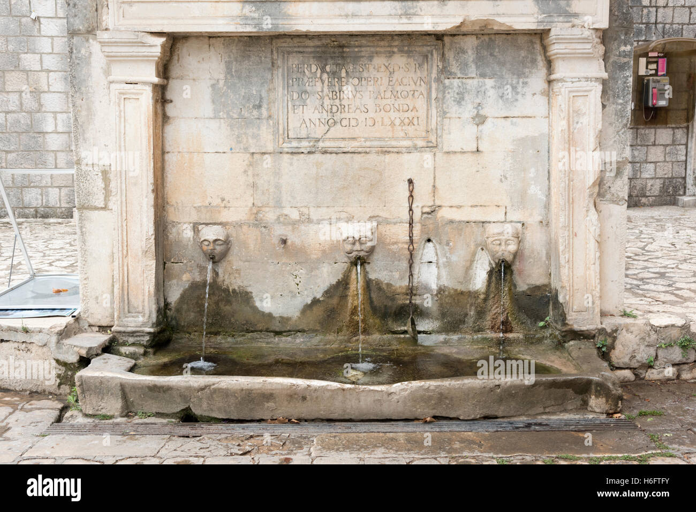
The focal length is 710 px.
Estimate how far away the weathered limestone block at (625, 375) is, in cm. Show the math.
Edge pixels: (615, 376), (635, 375)
True size ≈ 14.6 cm
Size in the image = √((635 - 615)² + (376 - 375)²) = 20 px
Depth = focal length × true size / size in the image = 710 × 14.6 / 20 = 518.3 cm
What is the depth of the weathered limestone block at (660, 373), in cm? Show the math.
Edge pixels: (645, 374), (677, 373)
True size ≈ 25.1 cm
Size in the image = √((677 - 645)² + (374 - 373)²) = 32 px
Depth = focal length × true size / size in the image = 710 × 25.1 / 32 = 556.9 cm
